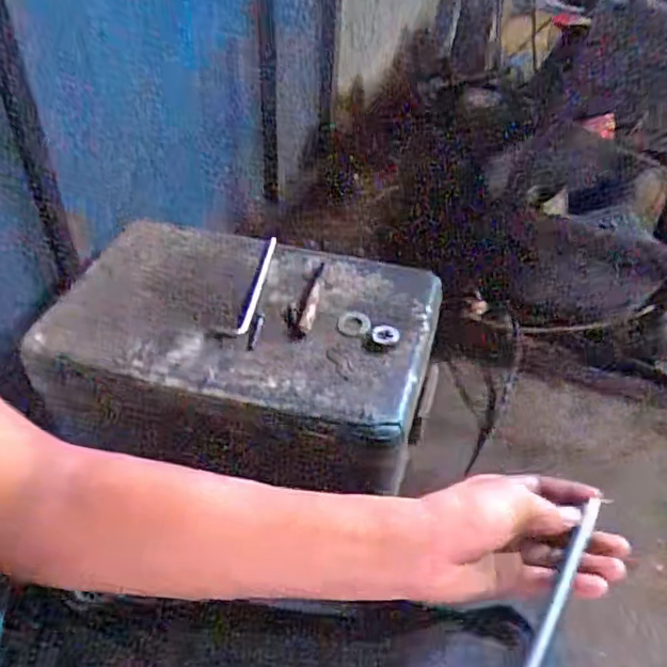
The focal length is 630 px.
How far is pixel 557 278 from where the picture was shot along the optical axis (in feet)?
4.245

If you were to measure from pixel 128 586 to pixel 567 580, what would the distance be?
0.894ft

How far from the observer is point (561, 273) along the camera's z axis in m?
1.285

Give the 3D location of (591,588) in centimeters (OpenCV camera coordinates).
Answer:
(15.8, 15.6, 37.2)

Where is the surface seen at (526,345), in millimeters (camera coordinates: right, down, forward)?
(410, 25, 1303)

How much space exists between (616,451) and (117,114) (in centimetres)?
100.7

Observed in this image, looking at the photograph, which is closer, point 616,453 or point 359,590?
point 359,590

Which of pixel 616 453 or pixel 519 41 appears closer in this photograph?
pixel 616 453

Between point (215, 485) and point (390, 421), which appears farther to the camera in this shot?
point (390, 421)

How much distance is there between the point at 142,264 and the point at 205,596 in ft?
2.084

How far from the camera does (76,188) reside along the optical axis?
773 millimetres

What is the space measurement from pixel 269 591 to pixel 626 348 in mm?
1092

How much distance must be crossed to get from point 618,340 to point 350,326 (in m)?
0.709

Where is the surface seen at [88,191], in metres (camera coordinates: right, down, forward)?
(-0.288, -0.168, 0.774)

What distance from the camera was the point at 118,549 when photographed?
0.392 metres

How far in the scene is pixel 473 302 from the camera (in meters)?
1.367

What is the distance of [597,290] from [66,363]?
1.009 meters

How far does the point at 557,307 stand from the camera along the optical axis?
1306 mm

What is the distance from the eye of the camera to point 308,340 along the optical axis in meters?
0.829

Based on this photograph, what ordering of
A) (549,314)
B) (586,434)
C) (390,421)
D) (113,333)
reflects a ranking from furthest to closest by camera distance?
(549,314), (586,434), (113,333), (390,421)

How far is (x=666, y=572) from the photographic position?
3.238 feet

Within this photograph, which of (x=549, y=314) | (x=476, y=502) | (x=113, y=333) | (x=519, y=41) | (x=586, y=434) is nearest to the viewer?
(x=476, y=502)

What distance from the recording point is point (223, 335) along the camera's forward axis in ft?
2.710
